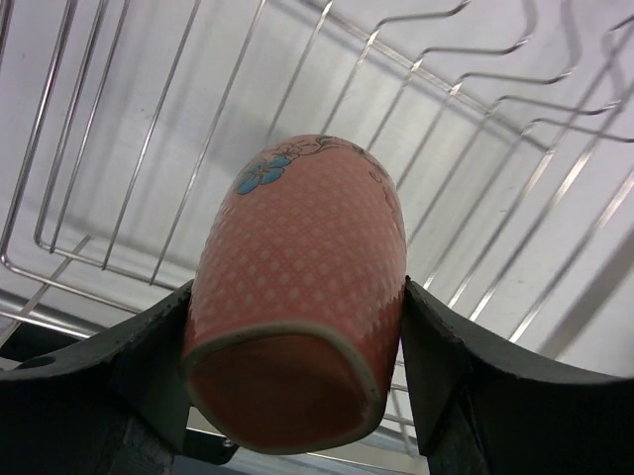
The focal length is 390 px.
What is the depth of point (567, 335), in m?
0.217
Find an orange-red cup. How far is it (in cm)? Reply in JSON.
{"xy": [293, 324], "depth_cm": 8.7}
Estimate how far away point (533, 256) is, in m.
0.326
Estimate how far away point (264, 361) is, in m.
0.093
